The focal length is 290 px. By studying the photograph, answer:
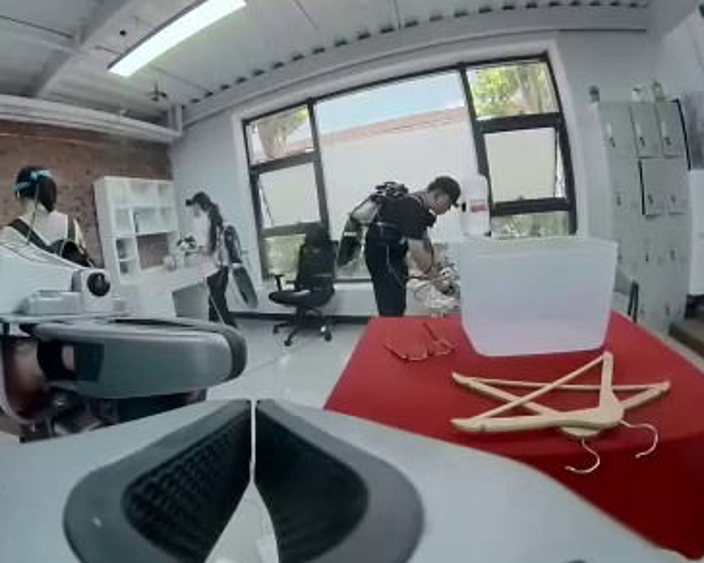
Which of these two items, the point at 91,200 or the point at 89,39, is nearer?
the point at 89,39

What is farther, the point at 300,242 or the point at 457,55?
the point at 300,242

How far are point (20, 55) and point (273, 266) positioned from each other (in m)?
3.835

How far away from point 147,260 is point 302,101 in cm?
289.8

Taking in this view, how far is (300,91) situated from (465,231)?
234.0 centimetres

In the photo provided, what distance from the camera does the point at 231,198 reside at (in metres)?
3.520

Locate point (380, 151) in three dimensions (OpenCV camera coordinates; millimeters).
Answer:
(384, -1503, 3352)

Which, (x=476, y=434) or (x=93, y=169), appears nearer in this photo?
(x=476, y=434)

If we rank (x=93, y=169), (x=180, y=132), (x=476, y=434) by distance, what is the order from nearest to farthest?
(x=476, y=434) → (x=93, y=169) → (x=180, y=132)

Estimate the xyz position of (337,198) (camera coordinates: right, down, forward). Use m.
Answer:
(-0.151, -1.021, 3.567)

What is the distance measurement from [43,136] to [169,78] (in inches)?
61.63

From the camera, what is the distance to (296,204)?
372.7 centimetres

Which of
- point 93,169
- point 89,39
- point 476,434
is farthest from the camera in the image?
point 93,169

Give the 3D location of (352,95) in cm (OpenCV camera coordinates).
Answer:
(12.4, -221.9, 322.1)

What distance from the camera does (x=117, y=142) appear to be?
260.3cm

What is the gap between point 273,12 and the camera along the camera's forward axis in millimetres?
1872

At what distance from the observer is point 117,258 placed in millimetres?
2467

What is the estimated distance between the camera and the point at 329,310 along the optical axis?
3519 millimetres

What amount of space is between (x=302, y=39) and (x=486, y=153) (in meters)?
2.273

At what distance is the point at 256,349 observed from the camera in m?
2.858

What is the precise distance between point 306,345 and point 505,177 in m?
2.807

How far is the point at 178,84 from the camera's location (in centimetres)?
254.5

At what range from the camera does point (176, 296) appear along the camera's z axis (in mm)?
3613
